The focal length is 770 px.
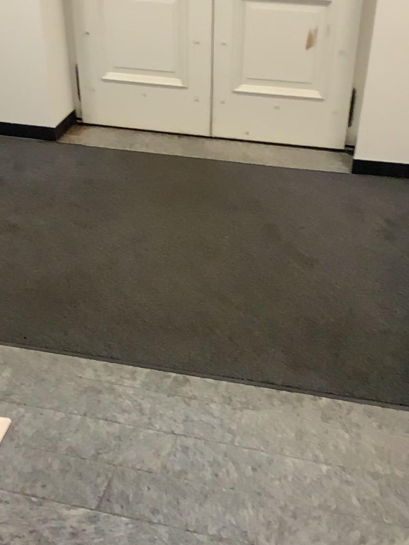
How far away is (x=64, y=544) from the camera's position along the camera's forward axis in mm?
2416

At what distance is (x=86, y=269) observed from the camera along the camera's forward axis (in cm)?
375

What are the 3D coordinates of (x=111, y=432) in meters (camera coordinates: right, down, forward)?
(-0.35, 0.60, 2.86)

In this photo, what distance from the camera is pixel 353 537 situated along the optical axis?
8.05 feet

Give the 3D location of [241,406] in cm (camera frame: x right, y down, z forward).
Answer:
(14, 52, 297)

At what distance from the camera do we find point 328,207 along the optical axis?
14.1 feet

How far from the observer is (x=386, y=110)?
14.3 feet

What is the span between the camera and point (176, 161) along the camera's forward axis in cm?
480

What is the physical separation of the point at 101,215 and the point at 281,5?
5.22ft

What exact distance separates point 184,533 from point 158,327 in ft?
3.63

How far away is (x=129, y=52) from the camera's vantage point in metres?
4.85

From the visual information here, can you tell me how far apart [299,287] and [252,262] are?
1.00ft

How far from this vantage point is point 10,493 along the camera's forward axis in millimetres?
2601

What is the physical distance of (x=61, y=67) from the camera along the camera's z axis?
188 inches

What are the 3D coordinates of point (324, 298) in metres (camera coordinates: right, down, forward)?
(0.56, 0.12, 3.57)

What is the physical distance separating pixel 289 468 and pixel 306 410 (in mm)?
313
